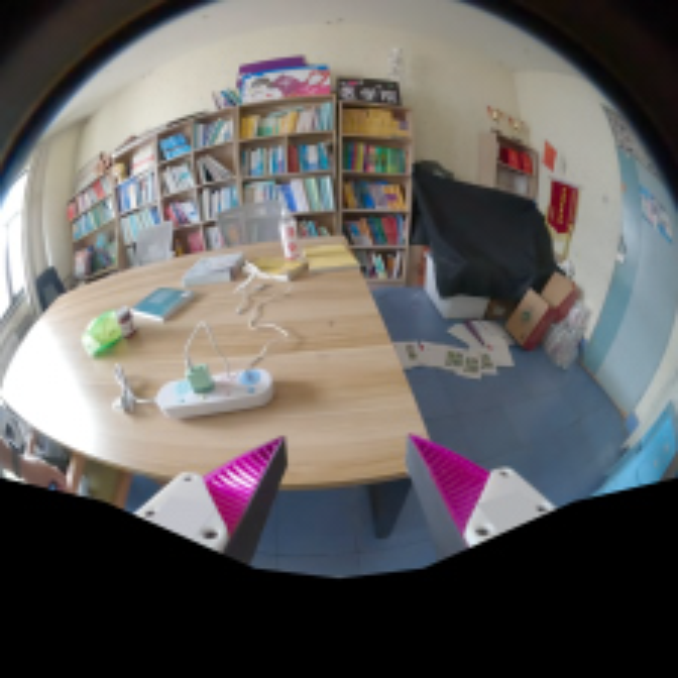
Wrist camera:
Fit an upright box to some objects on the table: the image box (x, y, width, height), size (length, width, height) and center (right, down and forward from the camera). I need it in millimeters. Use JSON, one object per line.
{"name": "white power strip", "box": [154, 369, 118, 49], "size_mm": [237, 69, 40], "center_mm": [-234, 109, 443]}

